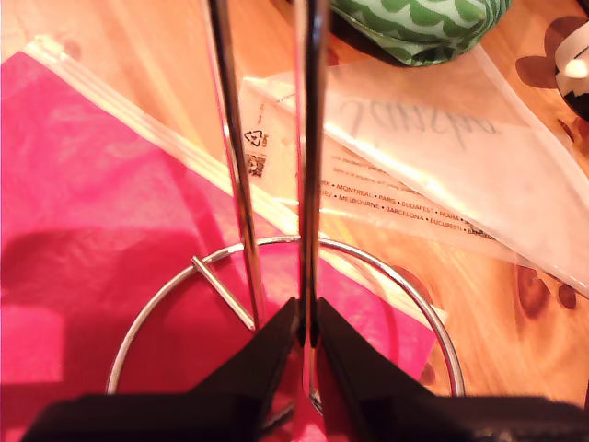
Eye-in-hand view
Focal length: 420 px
Question: Camera distance of the surface at <132, 343> in mm? No need to be exact.
Answer: about 183 mm

Question: distance from camera to the surface at <52, 68> in mm? No need to be exact.
Answer: about 212 mm

Question: I want to know how far the surface at <289, 126> is from the surface at <376, 98>. Give it in mm. No need to be exact.
Answer: about 61 mm

Question: What is the Euclidean distance between the surface at <132, 343> and the surface at <557, 151> in mm? No need to be exact.
Answer: about 280 mm

Question: Is it the surface at <22, 348> or the surface at <557, 151> that's farther from the camera?
Answer: the surface at <557, 151>

Question: Depth estimate for the surface at <425, 83>, please. Give it in mm. No need to be exact.
Answer: about 274 mm

